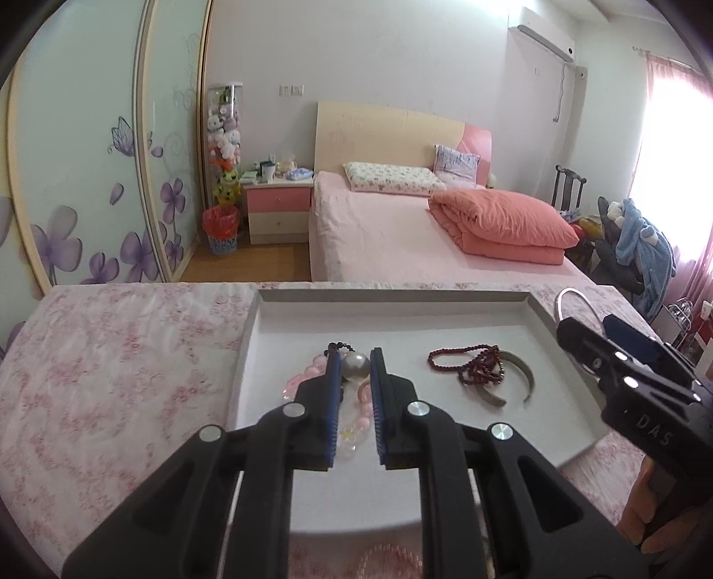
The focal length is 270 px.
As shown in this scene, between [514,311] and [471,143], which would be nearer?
[514,311]

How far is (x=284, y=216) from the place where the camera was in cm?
177.6

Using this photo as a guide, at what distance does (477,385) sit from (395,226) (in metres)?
1.11

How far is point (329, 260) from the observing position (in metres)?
1.01

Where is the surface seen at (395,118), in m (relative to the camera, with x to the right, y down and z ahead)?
(0.300, -1.288, 1.748)

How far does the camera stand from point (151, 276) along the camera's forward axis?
1.16 metres

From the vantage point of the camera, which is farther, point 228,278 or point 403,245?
point 228,278

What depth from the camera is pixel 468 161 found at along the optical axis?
6.237 feet

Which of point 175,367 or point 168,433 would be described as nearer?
point 168,433

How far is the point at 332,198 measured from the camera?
1464 millimetres

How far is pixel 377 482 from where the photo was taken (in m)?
0.15

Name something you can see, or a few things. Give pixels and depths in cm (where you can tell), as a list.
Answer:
- red strand [473, 365]
- pink floral cloth [116, 365]
- bed [401, 241]: 114.4 cm
- grey tray [392, 295]: 27.7 cm

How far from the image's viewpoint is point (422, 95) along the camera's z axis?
66.80 inches

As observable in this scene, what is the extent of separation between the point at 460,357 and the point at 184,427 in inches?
9.96

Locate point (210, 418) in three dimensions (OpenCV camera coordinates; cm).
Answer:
(-11.1, 9.8, 17.2)

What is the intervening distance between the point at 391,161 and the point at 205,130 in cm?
141.8

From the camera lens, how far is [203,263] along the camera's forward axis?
162.9cm

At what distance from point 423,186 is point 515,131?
138.7cm
